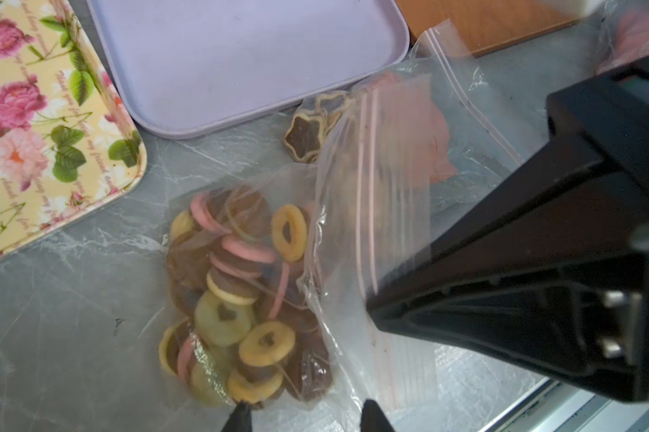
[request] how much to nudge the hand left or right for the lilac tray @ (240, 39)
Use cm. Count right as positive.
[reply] -5.2
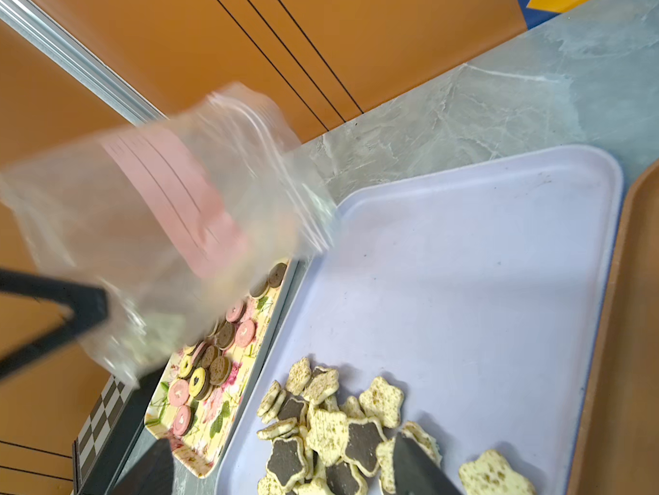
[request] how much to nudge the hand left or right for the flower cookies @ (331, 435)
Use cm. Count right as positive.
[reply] 3.0
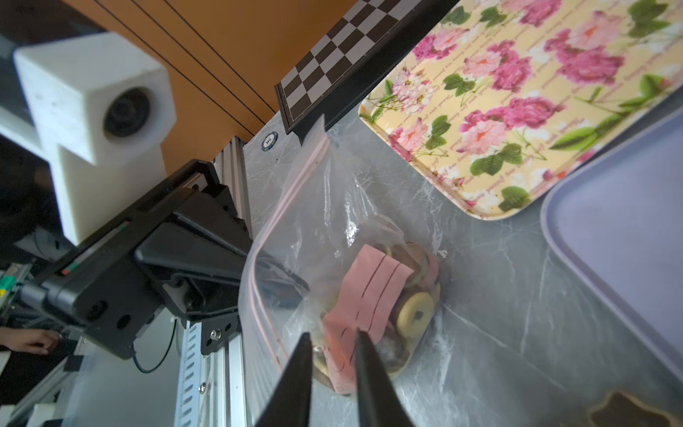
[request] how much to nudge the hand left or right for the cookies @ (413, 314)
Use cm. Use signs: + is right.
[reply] 4.5
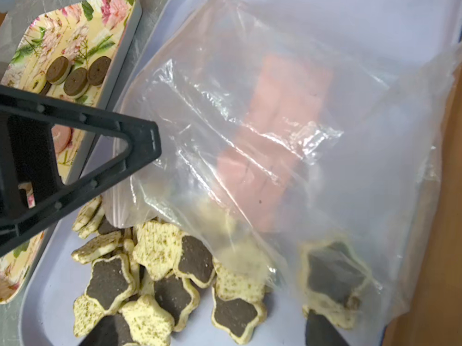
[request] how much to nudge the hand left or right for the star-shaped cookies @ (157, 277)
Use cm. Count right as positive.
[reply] -3.2
